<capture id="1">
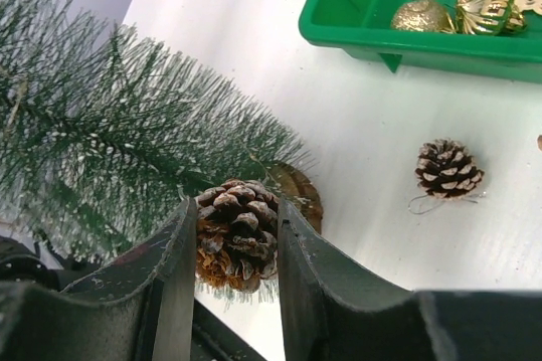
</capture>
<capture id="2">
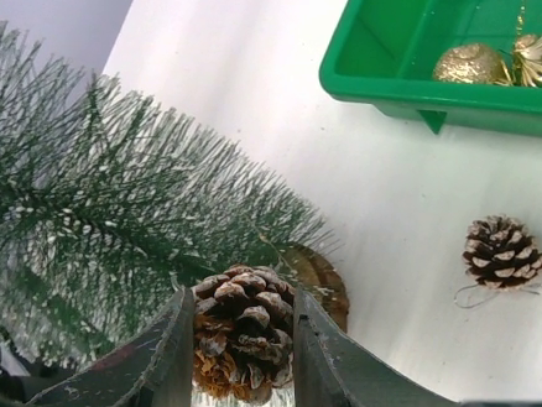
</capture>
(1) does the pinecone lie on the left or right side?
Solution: right
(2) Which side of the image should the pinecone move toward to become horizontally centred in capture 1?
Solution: left
